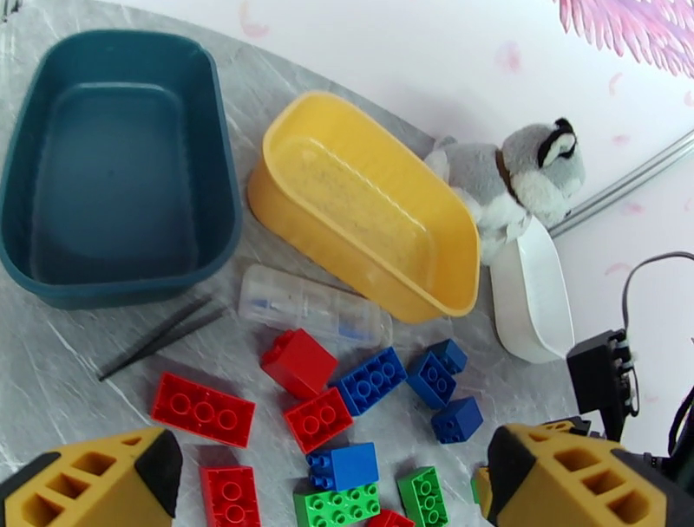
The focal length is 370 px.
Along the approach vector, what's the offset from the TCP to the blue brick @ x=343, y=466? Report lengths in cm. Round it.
8 centimeters
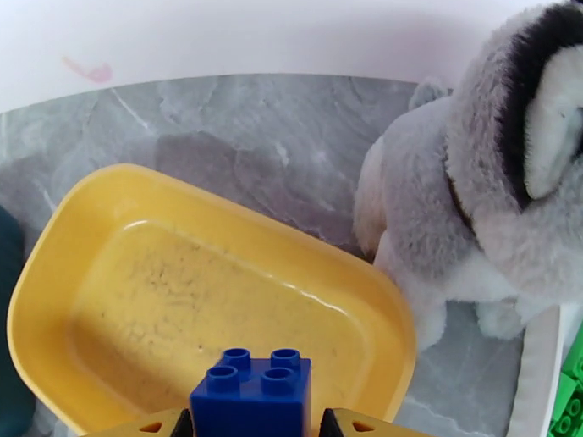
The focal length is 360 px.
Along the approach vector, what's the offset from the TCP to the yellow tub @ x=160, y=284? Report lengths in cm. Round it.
16 centimeters
